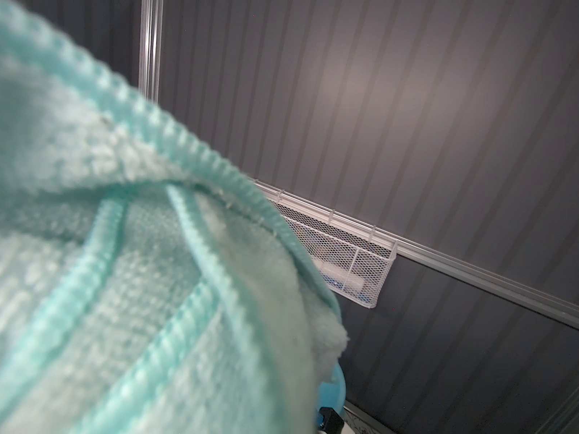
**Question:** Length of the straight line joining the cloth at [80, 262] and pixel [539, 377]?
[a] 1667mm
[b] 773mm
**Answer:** [b] 773mm

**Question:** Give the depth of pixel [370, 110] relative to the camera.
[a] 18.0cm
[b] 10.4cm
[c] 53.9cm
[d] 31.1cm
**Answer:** [c] 53.9cm

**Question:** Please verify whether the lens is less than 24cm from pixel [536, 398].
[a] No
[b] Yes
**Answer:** [a] No

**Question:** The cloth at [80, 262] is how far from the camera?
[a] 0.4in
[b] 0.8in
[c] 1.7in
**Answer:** [c] 1.7in

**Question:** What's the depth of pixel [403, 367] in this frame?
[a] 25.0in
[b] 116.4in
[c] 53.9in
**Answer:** [a] 25.0in

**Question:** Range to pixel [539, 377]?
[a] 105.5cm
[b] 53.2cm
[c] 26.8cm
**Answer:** [b] 53.2cm

